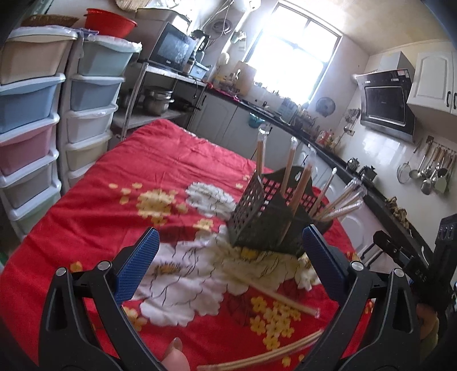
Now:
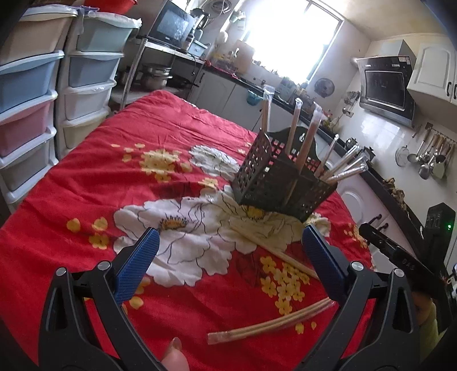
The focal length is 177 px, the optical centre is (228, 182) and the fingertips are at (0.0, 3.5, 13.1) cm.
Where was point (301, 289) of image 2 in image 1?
[291, 325]
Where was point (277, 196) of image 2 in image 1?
[272, 237]
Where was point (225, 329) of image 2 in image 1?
[213, 363]
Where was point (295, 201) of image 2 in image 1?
[290, 239]
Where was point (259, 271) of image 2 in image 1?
[249, 311]
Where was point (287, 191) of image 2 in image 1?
[281, 232]
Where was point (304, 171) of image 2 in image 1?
[299, 213]
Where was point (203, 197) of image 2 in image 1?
[197, 240]
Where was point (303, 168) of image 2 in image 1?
[298, 209]
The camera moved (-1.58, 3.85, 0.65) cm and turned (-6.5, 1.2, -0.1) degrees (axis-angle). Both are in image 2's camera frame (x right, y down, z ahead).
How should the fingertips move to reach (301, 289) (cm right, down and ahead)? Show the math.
In image 1: (291, 325)
Lens distortion: too large to triangulate
Depth by eye ≈ 20.7 cm
Right of the camera ≈ 10.8 cm
Down from the camera ≈ 15.8 cm
Offset = (right, down, depth) - fingertips = (10.8, 15.8, 20.7) - (0.0, 3.5, 13.1) = (10.8, 12.3, 7.6) cm
Between the fingers? no
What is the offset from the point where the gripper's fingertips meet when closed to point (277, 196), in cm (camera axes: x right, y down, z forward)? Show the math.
In image 1: (272, 237)
Lens distortion: too large to triangulate
Depth by eye ≈ 29.9 cm
Right of the camera ≈ 8.7 cm
Down from the camera ≈ 2.6 cm
Offset = (right, down, depth) - fingertips = (8.7, 2.6, 29.9) - (0.0, 3.5, 13.1) = (8.7, -0.9, 16.8) cm
Between the fingers? no
